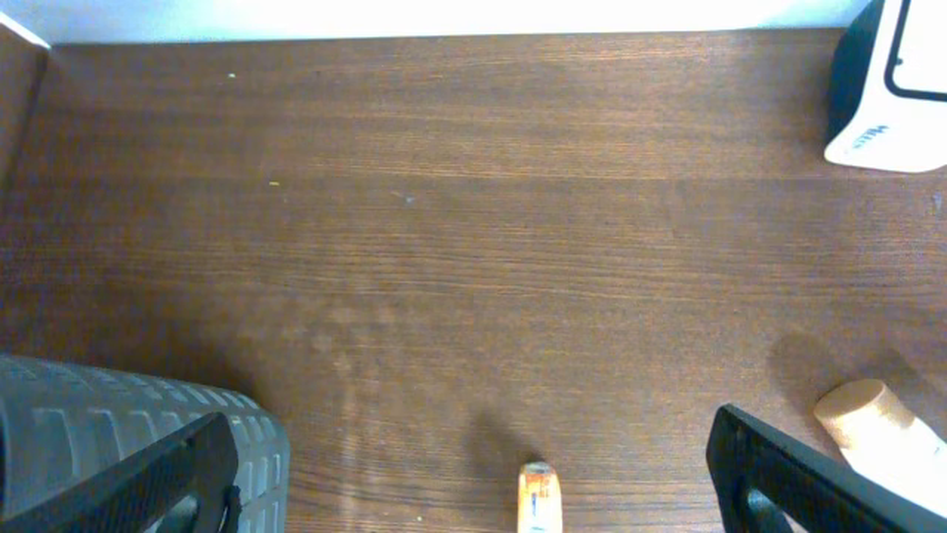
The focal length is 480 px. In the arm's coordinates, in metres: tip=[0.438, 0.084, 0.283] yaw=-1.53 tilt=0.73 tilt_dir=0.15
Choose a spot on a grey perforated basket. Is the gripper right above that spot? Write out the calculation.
Grey perforated basket: pixel (83, 413)
Where the gripper would land: (505, 410)
Offset right in the image ≈ -0.152 m
Offset up in the image ≈ -0.001 m
Image right, in the arm's axes = (cos(yaw), sin(yaw)) = (cos(-1.53), sin(-1.53)) = (0.041, -0.999)
Image up, in the arm's axes = (-sin(yaw), cos(yaw)) = (0.999, 0.041)
Move = offset right · image right + offset up · image up = -0.152 · (0.041, -0.999) + (-0.001) · (0.999, 0.041) = (-0.007, 0.152) m
New position = tip + move = (0.438, 0.084) + (-0.007, 0.152) = (0.431, 0.236) m
Distance to move = √((-0.007)² + 0.152²) = 0.152 m
Lined up (within 0.02 m)? 0.152 ≥ 0.02, so no
